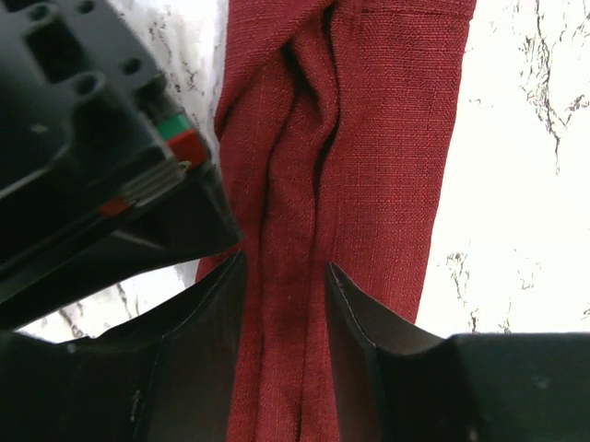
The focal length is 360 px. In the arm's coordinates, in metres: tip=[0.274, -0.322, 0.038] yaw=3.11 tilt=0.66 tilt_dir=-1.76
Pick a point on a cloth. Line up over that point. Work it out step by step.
Cloth: pixel (336, 110)
Going straight down, the gripper lands at: (281, 269)
Offset right in the image ≈ 0.020 m
Offset up in the image ≈ 0.063 m
Image right, in the arm's axes = (cos(yaw), sin(yaw)) = (cos(3.11), sin(3.11)) = (-1.000, 0.032)
Image up, in the arm's axes = (-sin(yaw), cos(yaw)) = (-0.032, -1.000)
Move = offset right * image right + offset up * image up = 0.020 * (-1.000, 0.032) + 0.063 * (-0.032, -1.000) = (-0.022, -0.062) m
Target = tip + move = (0.274, -0.322) + (-0.022, -0.062) = (0.252, -0.384) m
Distance to move = sqrt((-0.022)^2 + (-0.062)^2) = 0.066 m
Lined up already (within 0.02 m)? 0.066 >= 0.02, so no
